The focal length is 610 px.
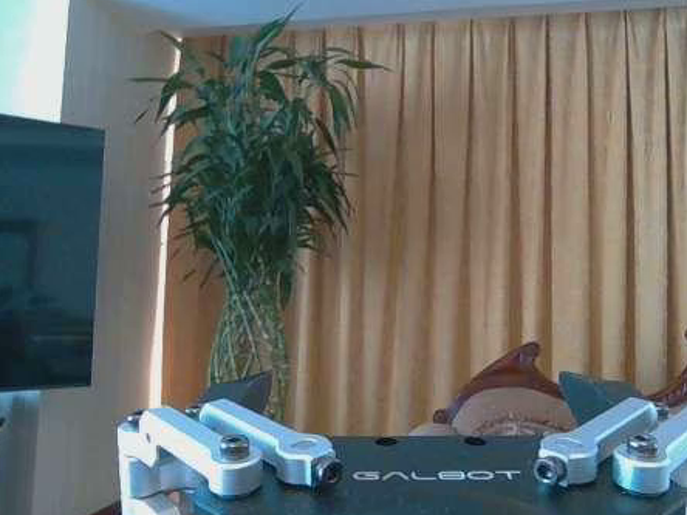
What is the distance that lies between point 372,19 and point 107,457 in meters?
2.30

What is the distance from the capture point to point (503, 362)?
2.15m

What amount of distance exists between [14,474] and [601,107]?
2818 millimetres

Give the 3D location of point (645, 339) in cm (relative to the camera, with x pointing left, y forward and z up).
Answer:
(-127.2, 247.9, -34.6)

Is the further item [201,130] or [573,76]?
[573,76]

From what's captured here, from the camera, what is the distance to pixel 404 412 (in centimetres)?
280.2

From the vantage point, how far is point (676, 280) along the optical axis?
8.070 ft

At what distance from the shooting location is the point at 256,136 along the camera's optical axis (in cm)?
220.7

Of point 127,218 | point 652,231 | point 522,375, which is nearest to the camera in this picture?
point 522,375

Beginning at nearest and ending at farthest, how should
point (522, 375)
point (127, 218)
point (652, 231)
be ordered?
point (522, 375)
point (652, 231)
point (127, 218)

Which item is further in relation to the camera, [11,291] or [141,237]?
[141,237]

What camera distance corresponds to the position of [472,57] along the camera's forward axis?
279.4cm

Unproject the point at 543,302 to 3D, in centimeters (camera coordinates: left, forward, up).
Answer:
(-89.2, 265.9, -20.0)

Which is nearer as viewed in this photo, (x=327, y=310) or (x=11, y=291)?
(x=11, y=291)

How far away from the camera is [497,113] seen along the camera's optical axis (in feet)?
9.01

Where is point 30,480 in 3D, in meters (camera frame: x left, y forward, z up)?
(1.172, 2.379, -0.836)

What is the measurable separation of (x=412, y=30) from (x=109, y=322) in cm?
193.9

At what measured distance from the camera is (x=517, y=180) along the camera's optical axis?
2.72 m

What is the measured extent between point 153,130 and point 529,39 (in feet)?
6.04

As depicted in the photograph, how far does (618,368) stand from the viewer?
249.2cm

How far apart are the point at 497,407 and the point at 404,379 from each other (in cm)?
78.4

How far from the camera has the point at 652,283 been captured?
8.134 ft

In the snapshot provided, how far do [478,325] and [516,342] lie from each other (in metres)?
0.18
